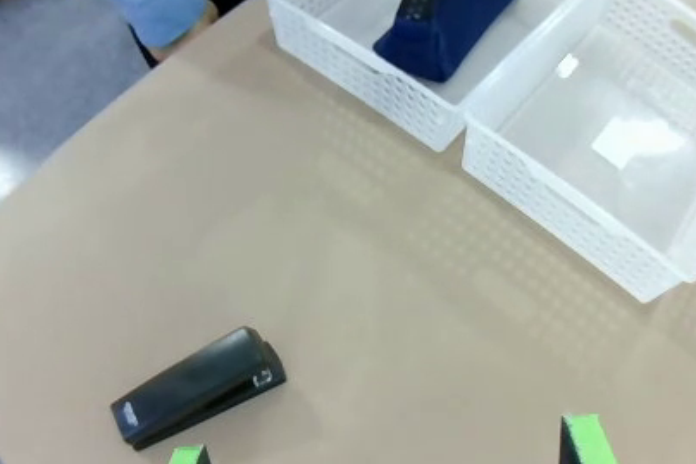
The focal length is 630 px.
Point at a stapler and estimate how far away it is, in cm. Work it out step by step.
Location: (200, 387)
Endpoints: (117, 424), (273, 349)
Size in the image = √((273 - 117)² + (424 - 349)²) = 173 px
Real size ≈ 11.6 cm
Depth = focal length · real size / size in the image = 630 · 11.6 / 173 = 42.2 cm
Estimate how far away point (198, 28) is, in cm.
69.7
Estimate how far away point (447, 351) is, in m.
0.454
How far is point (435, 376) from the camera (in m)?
0.446
